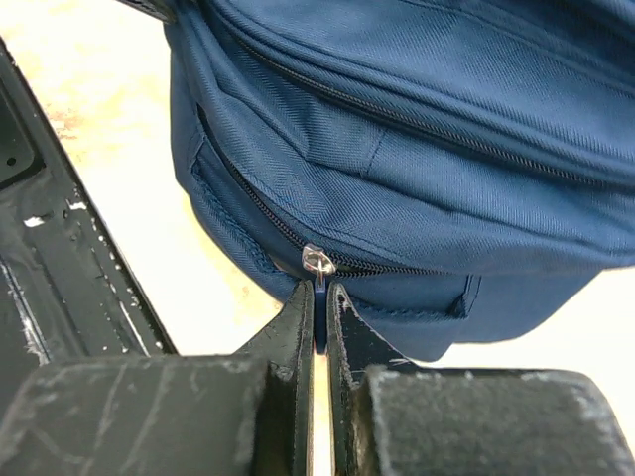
the silver zip slider at pixel (317, 261) distance to camera (cm)	13.3
the bag at pixel (417, 169) distance to camera (cm)	12.8
the point at (201, 331) distance to camera (cm)	24.4
the point at (380, 61) distance to camera (cm)	12.3
